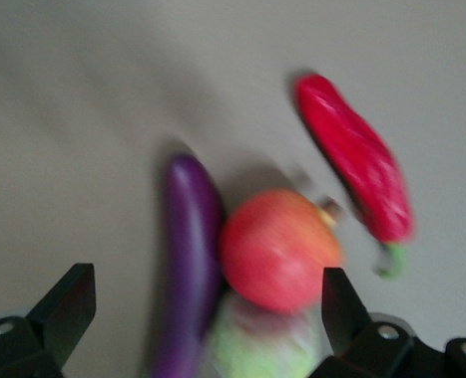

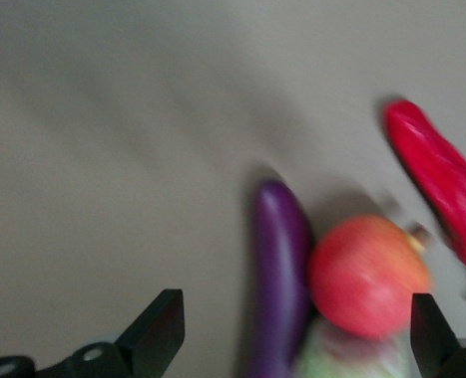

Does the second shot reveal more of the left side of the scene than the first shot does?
yes

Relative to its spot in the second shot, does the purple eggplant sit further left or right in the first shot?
left

